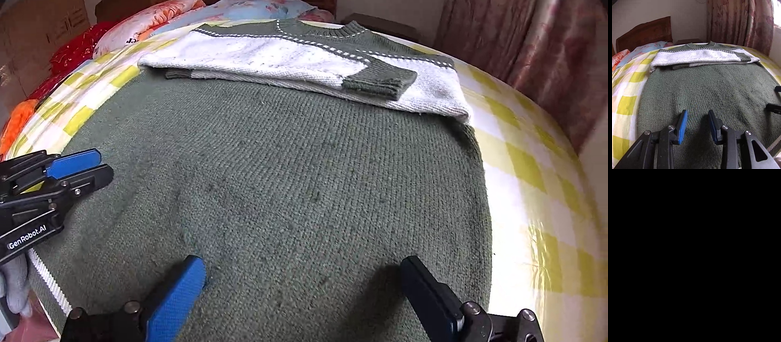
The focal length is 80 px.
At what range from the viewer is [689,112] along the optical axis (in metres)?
0.122

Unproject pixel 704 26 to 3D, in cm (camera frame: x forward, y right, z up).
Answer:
(140.5, 15.7, 127.6)

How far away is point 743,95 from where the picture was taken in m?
0.143

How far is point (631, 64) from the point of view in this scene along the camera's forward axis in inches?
11.20

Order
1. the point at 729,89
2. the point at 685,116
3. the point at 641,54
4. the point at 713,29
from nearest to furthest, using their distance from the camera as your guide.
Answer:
the point at 685,116, the point at 729,89, the point at 641,54, the point at 713,29

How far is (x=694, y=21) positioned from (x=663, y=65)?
1696 mm

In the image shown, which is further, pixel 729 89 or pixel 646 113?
pixel 729 89

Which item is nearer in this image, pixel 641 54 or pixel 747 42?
pixel 747 42

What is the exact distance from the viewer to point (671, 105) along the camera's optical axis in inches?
5.19

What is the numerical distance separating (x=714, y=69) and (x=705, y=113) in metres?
0.133

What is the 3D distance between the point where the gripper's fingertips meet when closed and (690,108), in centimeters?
1.2

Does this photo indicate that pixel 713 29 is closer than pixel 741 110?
No

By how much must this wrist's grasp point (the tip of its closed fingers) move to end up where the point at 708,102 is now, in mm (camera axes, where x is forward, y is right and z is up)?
(8, 21, 14)

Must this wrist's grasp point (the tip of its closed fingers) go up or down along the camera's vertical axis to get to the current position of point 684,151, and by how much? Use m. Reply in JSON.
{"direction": "down", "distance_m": 0.045}

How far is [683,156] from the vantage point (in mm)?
72

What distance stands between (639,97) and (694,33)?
177.7 centimetres

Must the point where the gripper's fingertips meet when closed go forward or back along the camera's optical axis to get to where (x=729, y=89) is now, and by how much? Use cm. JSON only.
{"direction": "forward", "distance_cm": 2.8}

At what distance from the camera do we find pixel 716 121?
0.084 meters

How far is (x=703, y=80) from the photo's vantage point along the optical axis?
177 millimetres

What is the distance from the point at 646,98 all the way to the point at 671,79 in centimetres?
7.4

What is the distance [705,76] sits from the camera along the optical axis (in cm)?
18.8

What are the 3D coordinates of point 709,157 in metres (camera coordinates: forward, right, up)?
(0.070, 0.018, -0.096)

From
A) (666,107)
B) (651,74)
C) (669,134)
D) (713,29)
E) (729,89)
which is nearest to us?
(669,134)

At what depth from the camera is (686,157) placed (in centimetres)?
7.2

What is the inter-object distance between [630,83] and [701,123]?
0.237m

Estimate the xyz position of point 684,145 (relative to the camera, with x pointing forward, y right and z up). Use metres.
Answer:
(0.085, -0.017, -0.083)

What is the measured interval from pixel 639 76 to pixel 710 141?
0.877ft
